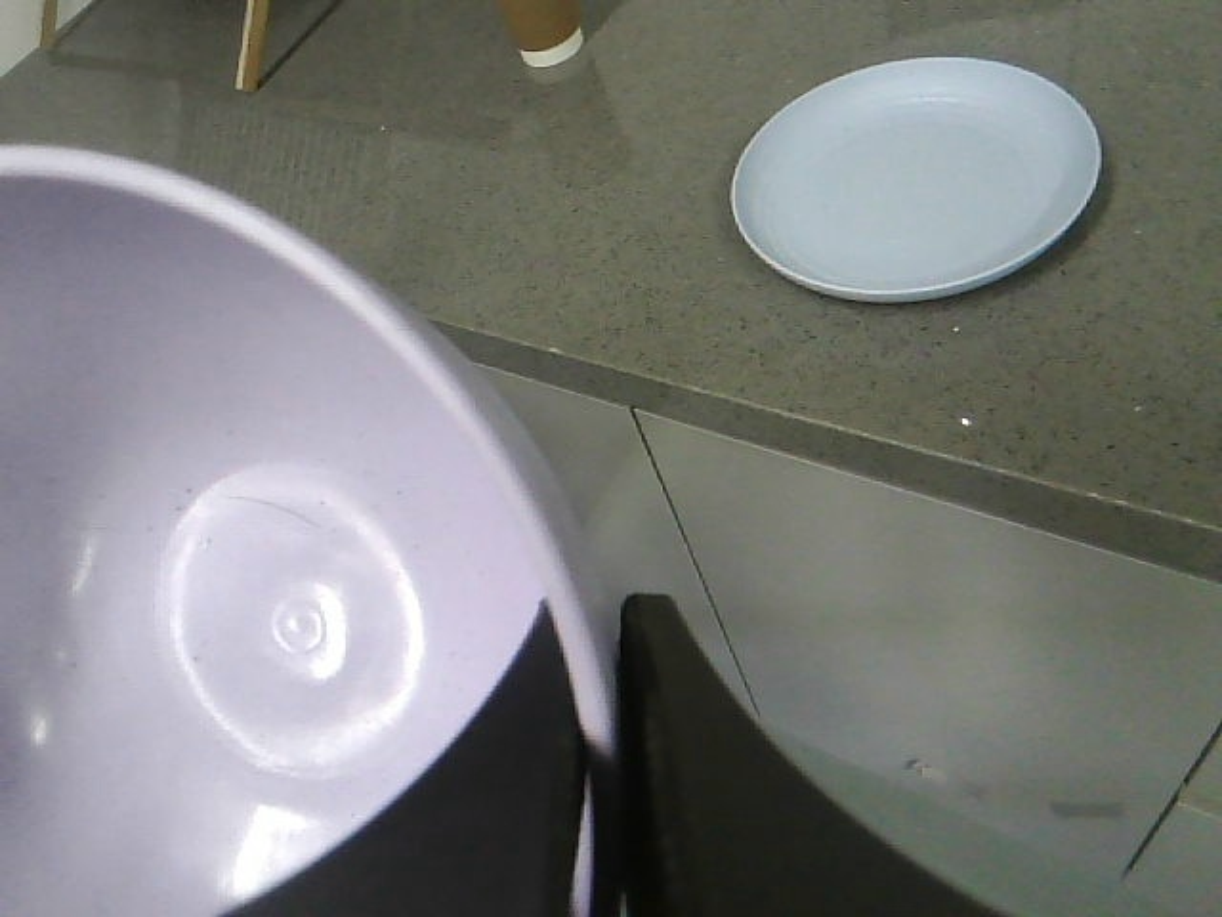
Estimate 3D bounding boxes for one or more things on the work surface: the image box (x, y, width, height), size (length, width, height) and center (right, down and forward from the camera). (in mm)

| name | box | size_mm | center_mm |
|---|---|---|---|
| light blue plate | [731, 57, 371, 245] | [209, 208, 27] | [193, -182, 612] |

